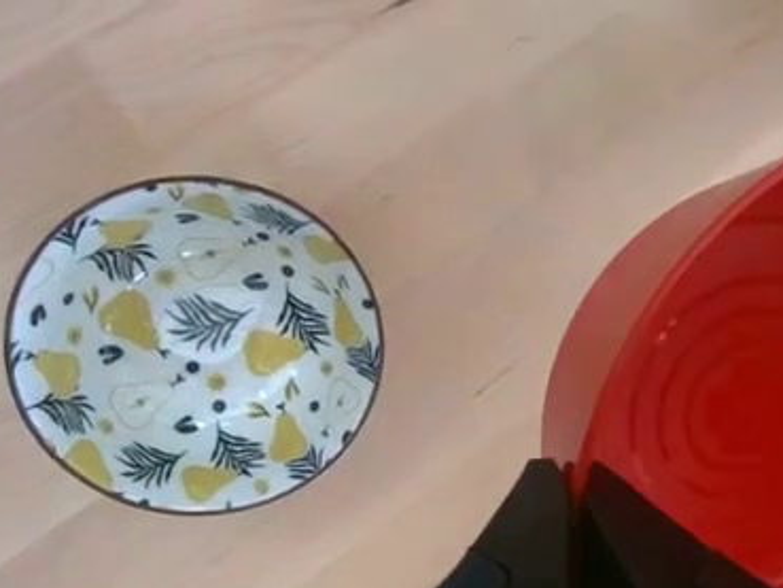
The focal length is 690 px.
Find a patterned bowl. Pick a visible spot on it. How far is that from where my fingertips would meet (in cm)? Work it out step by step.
Where the fingertips would meet: pixel (551, 500), depth ~ 10.9 cm
Patterned bowl: pixel (196, 321), depth ~ 27.4 cm
Forward = object depth - fingertip depth = 27.4 - 10.9 = 16.5 cm
Right of the fingertips ~ -12.6 cm
Down from the fingertips ~ -4.3 cm
Total distance = sqrt(forward**2 + right**2 + down**2) = sqrt(16.5**2 + (-12.6)**2 + (-4.3)**2) = 21.2 cm
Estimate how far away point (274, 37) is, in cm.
26.6
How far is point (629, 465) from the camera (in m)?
0.142
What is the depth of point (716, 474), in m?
0.153
